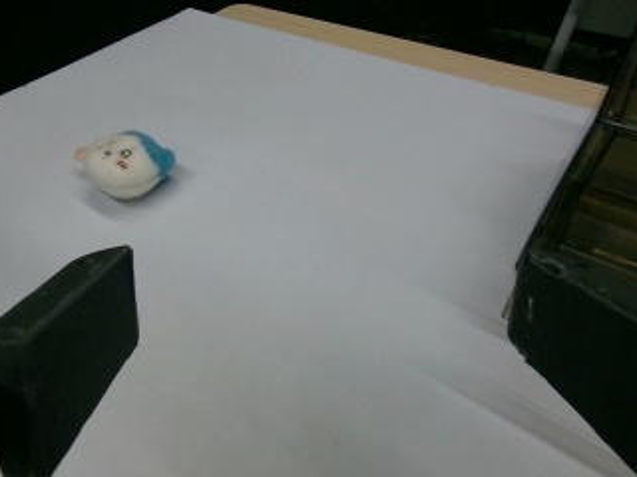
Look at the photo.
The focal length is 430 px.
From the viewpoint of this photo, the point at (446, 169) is 33.3 centimetres away.
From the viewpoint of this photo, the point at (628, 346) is 6.8 centimetres away.
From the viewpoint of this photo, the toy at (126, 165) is 28.5 centimetres away.
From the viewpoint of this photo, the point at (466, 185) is 32.0 centimetres away.
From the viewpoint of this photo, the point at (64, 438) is 6.3 centimetres away.
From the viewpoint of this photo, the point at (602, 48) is 165.1 centimetres away.
